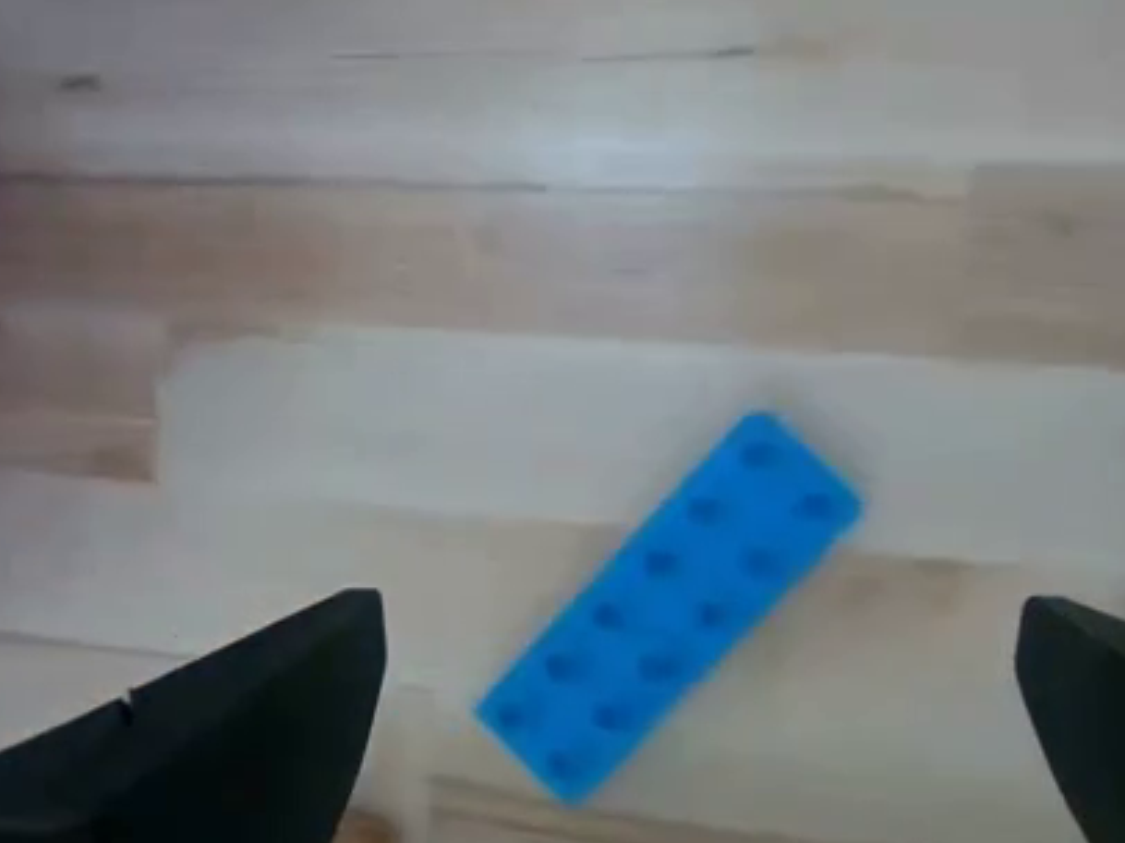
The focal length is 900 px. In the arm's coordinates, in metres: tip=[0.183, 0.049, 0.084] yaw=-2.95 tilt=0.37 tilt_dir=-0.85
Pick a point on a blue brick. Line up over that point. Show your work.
Blue brick: at (760, 511)
Spot straight below the gripper: (750, 544)
Gap right in the image ≈ 0.003 m
Gap up in the image ≈ 0.008 m
Image right, in the arm's axes = (cos(yaw), sin(yaw)) = (cos(-2.95), sin(-2.95)) = (-0.982, -0.190)
Image up, in the arm's axes = (-sin(yaw), cos(yaw)) = (0.190, -0.982)
Move = gap right * image right + gap up * image up = 0.003 * (-0.982, -0.190) + 0.008 * (0.190, -0.982) = (-0.001, -0.008) m
New position = tip + move = (0.183, 0.049) + (-0.001, -0.008) = (0.182, 0.041) m
Distance to move = sqrt((-0.001)^2 + (-0.008)^2) = 0.008 m
Lined up before moving (within 0.02 m)? 0.008 < 0.02, so yes
